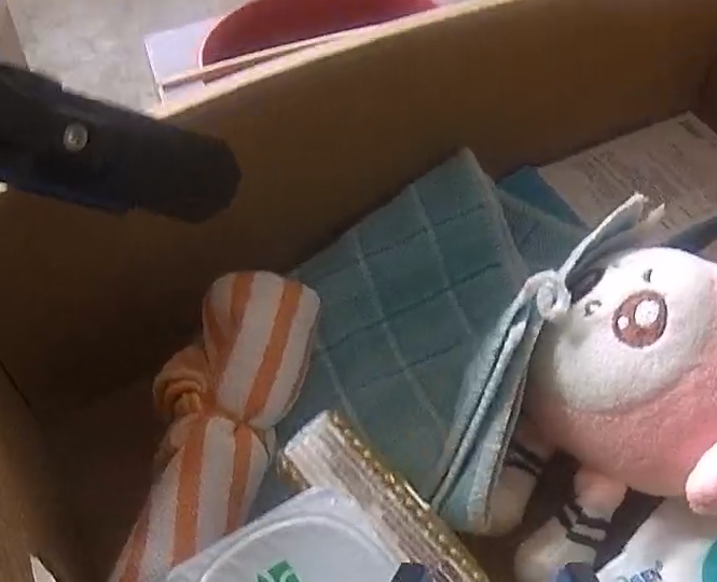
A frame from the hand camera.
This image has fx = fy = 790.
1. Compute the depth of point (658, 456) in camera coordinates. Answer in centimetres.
~23.6 centimetres
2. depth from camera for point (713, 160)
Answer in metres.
~0.380 metres
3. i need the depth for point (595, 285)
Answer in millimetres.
~271 millimetres
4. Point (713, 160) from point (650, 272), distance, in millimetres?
~158 millimetres
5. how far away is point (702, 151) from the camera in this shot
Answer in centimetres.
~38.3 centimetres
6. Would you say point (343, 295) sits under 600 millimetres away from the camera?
yes
